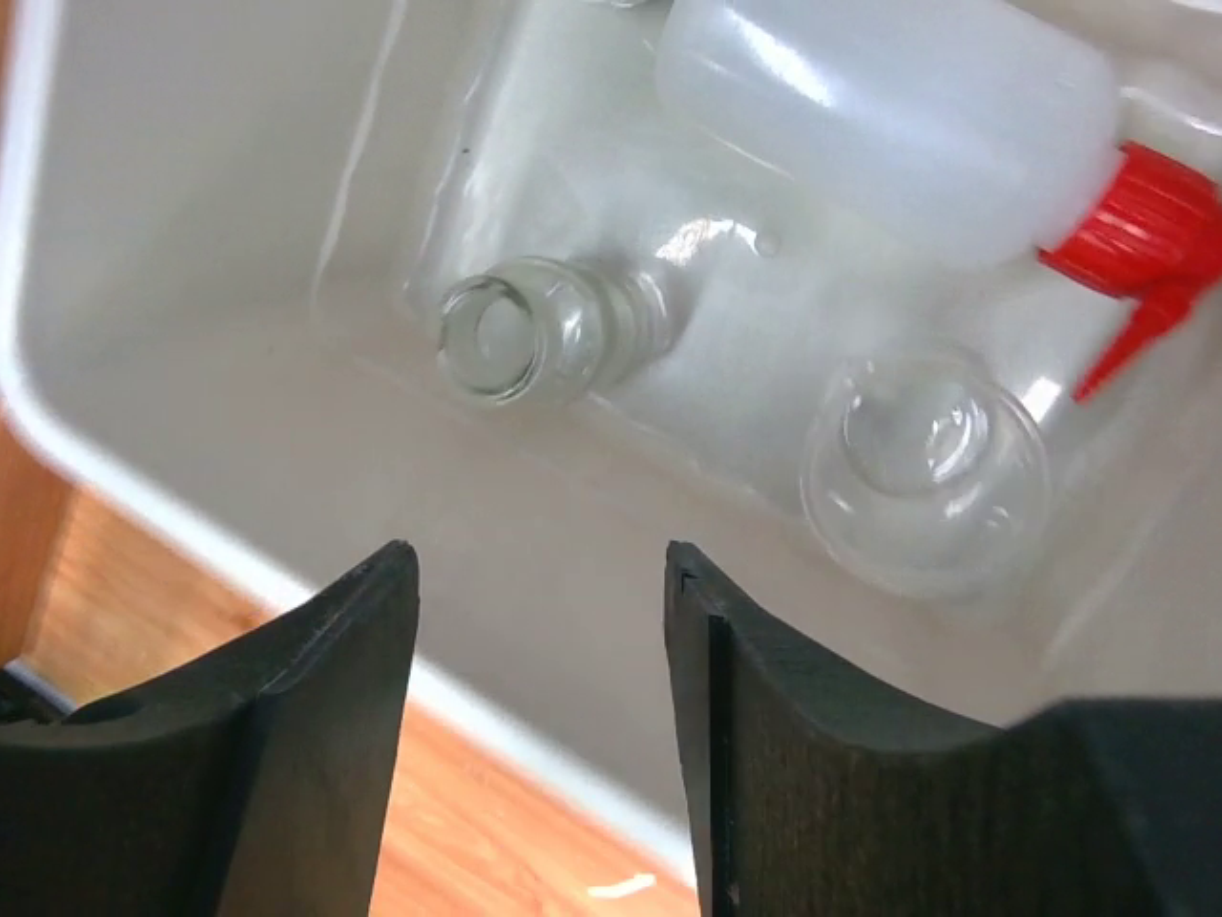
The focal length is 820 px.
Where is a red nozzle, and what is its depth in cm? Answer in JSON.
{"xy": [1150, 249], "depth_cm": 20.2}
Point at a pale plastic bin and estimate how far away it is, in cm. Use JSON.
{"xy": [245, 138], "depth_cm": 22.2}
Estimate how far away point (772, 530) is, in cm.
27.8
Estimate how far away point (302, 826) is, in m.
0.084
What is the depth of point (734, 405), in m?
0.278
